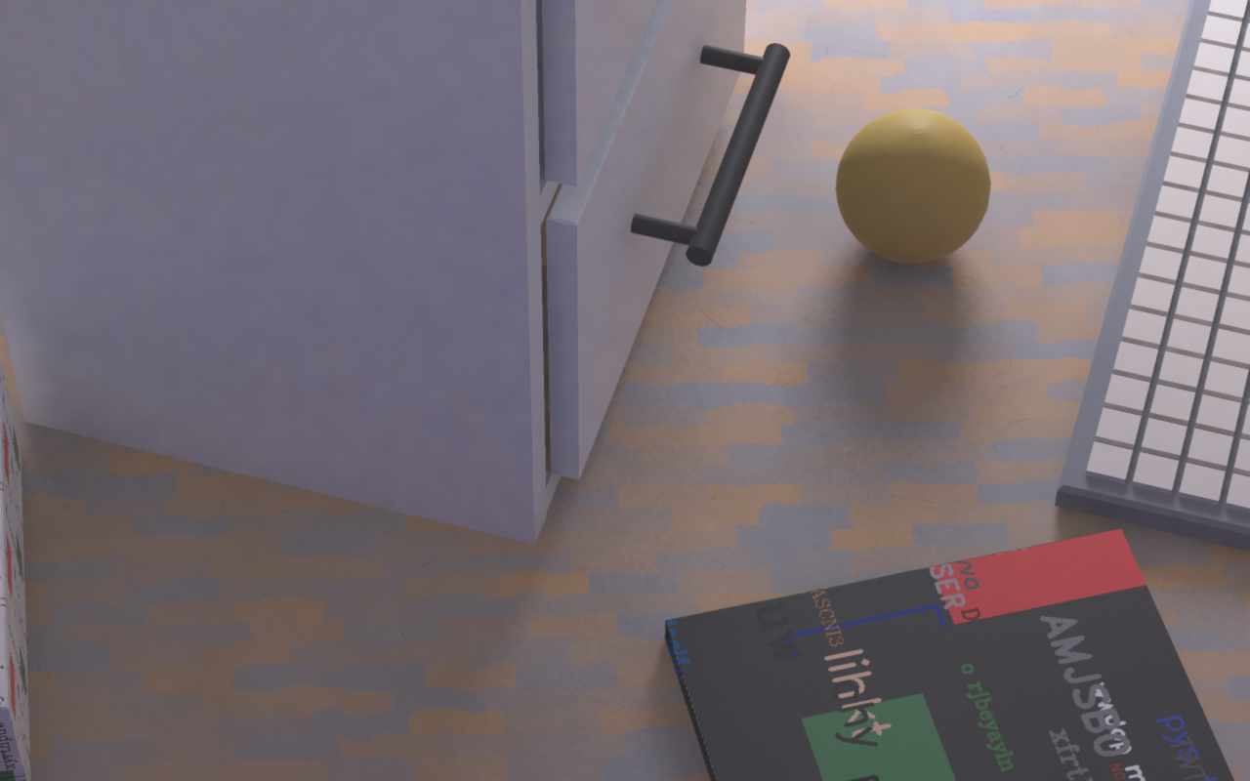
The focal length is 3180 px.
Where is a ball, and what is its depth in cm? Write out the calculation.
Position in the image: (913, 185)
Edge pixels: (844, 151), (981, 220)
Size in the image = √((981 - 844)² + (220 - 151)²) = 153 px
Physical size ≈ 6.5 cm
Depth = focal length · physical size / size in the image = 3180 · 6.5 / 153 = 135.1 cm
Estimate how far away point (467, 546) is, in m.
1.283
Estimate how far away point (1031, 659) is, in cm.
123.2
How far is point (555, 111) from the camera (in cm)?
112.8
